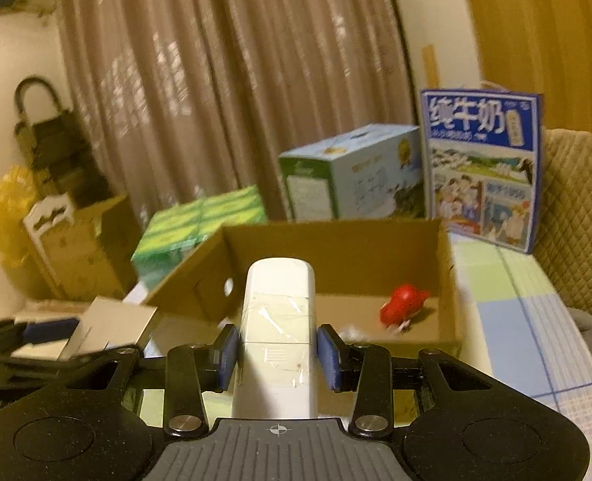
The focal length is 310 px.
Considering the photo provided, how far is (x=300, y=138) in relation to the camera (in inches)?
57.62

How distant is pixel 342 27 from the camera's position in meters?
1.126

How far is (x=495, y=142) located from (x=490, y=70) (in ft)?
0.608

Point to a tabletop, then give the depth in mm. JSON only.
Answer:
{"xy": [534, 323], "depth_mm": 336}

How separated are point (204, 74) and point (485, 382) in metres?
1.592

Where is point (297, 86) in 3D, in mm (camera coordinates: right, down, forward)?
(16, -704, 1335)

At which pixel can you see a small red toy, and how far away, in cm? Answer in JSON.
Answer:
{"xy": [402, 305], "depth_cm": 39.0}

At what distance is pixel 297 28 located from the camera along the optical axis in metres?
1.184

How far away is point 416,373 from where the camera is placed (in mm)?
82

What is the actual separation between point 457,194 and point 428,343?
1.387ft

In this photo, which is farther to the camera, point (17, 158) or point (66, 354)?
point (17, 158)

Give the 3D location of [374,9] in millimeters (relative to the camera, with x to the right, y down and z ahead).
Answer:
(359, -1019, 1101)

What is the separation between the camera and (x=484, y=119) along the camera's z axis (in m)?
0.436

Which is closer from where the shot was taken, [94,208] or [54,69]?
[94,208]

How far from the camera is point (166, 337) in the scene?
1.032 ft

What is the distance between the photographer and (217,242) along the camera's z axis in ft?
1.561

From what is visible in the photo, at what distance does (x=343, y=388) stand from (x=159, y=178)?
1782 mm

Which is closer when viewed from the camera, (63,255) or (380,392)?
(380,392)

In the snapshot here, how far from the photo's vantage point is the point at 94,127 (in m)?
1.601
